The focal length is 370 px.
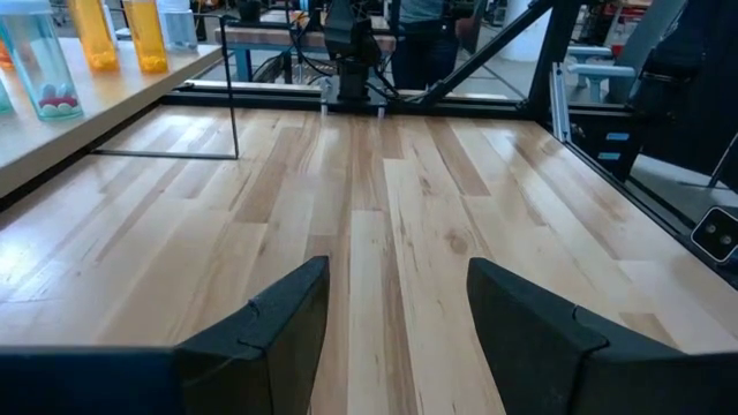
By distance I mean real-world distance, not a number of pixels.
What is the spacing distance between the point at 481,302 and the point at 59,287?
1.141 feet

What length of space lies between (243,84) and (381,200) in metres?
0.53

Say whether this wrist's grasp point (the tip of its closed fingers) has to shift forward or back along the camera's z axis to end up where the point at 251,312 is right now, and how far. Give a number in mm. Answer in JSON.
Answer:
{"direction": "back", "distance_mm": 40}

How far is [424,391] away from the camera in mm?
242

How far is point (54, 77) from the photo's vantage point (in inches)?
8.31

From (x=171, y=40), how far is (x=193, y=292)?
10.41 inches

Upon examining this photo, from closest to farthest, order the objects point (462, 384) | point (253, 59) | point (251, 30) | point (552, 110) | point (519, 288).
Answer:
1. point (519, 288)
2. point (462, 384)
3. point (552, 110)
4. point (251, 30)
5. point (253, 59)

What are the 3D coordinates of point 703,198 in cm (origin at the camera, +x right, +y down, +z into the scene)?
(210.5, -7.5, 233.8)

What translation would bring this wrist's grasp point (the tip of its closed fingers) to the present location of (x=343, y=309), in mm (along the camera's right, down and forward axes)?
(-33, 60, 188)

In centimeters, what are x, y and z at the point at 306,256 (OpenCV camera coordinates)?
(-6.1, 4.3, 35.0)

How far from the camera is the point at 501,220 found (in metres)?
0.42

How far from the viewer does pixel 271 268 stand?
13.16 inches

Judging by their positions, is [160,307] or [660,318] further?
[660,318]

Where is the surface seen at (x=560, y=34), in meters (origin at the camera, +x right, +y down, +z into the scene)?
(0.335, -0.312, 0.653)

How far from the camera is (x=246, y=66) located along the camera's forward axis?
5.654 ft

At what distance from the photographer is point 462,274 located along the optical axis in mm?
342

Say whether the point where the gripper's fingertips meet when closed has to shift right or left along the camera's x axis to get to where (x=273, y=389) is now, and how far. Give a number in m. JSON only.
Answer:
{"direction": "left", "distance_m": 0.026}

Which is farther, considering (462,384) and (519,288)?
(462,384)

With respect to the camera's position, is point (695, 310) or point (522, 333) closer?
point (522, 333)

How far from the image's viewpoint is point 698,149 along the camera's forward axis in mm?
2644

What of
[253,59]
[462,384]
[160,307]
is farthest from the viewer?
[253,59]

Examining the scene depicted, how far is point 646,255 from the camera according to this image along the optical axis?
0.38 m

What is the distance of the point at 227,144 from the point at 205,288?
31.0 centimetres

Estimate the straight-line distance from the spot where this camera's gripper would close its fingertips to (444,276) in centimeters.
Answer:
23.9

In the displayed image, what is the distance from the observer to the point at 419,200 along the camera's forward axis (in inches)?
17.72

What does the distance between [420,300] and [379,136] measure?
0.37 m

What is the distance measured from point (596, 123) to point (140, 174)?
0.80 metres
